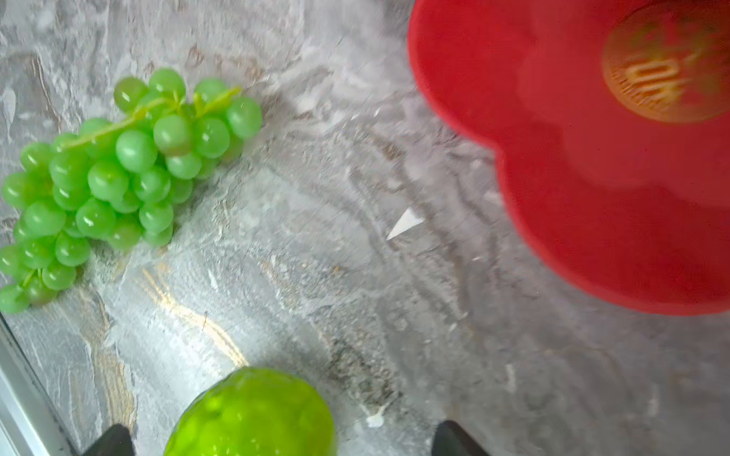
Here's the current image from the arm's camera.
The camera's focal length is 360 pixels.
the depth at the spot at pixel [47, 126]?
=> The camera is 221 millimeters from the spot at pixel [47, 126].
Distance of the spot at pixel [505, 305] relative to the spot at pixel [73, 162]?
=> approx 219 millimeters
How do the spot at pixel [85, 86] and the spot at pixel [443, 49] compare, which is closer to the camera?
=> The spot at pixel [443, 49], by the look of it.
